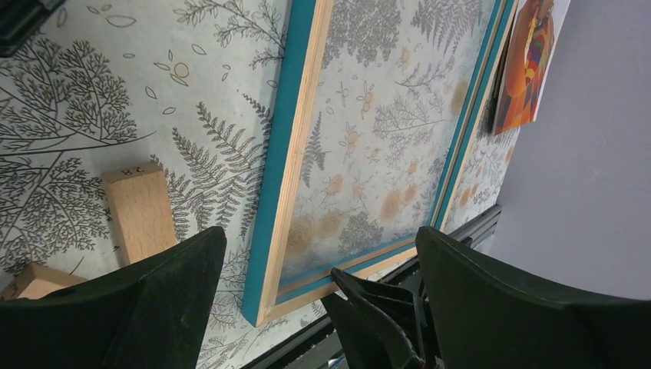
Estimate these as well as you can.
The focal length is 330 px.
The estimated depth of point (x=529, y=94) from the camera is 64 centimeters.
Given point (x=502, y=346) and point (x=508, y=70), the farther one from the lens is point (x=508, y=70).
Measured from the camera, the closer of point (x=579, y=208) and point (x=322, y=81) is point (x=322, y=81).
